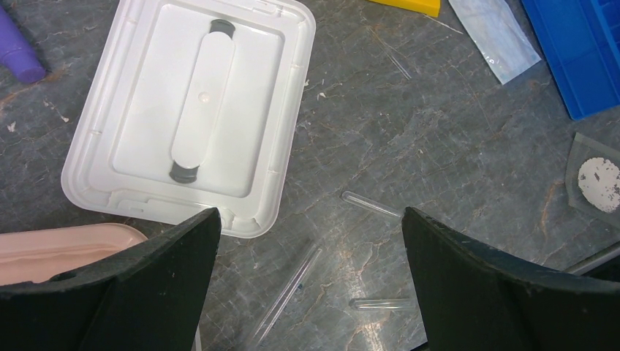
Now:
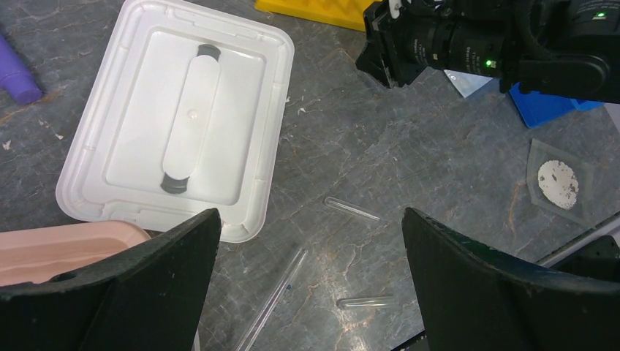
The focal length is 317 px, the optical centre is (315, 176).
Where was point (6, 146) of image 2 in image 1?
[11, 128]
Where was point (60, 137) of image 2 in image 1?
[65, 120]
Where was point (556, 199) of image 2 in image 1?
[596, 201]
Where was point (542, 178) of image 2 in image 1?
[582, 177]
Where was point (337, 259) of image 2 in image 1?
[352, 257]
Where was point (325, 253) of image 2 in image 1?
[340, 251]
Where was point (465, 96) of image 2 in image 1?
[503, 82]
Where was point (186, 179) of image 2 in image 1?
[196, 168]
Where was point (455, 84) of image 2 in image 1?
[493, 69]
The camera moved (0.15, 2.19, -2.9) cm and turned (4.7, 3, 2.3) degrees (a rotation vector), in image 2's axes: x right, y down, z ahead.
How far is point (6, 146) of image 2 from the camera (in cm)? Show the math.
Same point in image 1: (11, 128)
Lens distortion: small
Without the rotation = (11, 128) rotated by (-4.7, -3, -2.3) degrees = (-21, 166)
Parallax in x = -21 - 6 = -27 px
Pixels from centre = -21 - 315 = -336 px
Depth = (focal length · move right - pixels from centre · move ahead) / parallax = (317 · 0.15 - (-336) · (-2.9)) / (-27) = (47.55 - 974.4) / (-27) = -926.85 / (-27) = 34.3 cm
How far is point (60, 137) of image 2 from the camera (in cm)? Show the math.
Same point in image 1: (65, 120)
Lens distortion: small
Without the rotation = (65, 120) rotated by (-4.7, -3, -2.3) degrees = (38, 155)
Parallax in x = 38 - 60 = -22 px
Pixels from centre = 38 - 315 = -277 px
Depth = (focal length · move right - pixels from centre · move ahead) / parallax = (317 · 0.15 - (-277) · (-2.9)) / (-22) = (47.55 - 803.3) / (-22) = -755.75 / (-22) = 34.4 cm
